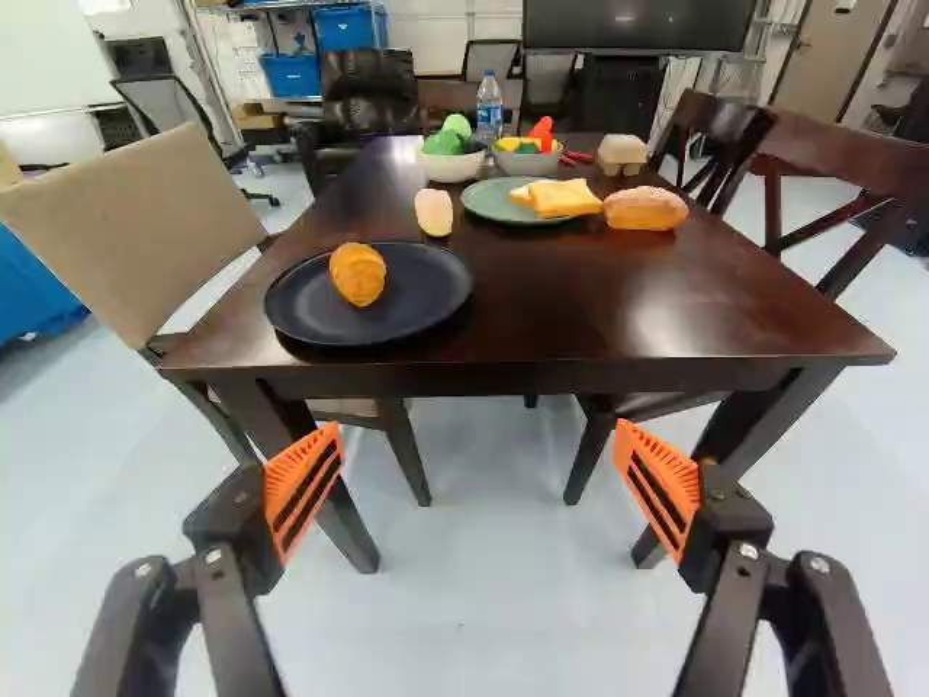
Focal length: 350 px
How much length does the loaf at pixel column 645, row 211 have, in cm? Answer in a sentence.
The actual length of the loaf at pixel column 645, row 211 is close to 13.1 cm.
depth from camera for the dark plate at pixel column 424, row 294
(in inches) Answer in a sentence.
The dark plate at pixel column 424, row 294 lies at roughly 17.0 in from the camera.
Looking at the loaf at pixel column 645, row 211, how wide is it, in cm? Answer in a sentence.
The physical width of the loaf at pixel column 645, row 211 comes out to 6.9 cm.
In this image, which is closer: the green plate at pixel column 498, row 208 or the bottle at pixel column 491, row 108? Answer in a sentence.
In the depth comparison of the green plate at pixel column 498, row 208 and the bottle at pixel column 491, row 108, the closer one is the green plate.
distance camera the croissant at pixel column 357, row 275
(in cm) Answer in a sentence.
The z-distance from the camera to the croissant at pixel column 357, row 275 is 40.6 cm.
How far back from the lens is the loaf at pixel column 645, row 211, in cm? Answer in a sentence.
Looking through the camera, the loaf at pixel column 645, row 211 is about 56.5 cm away.
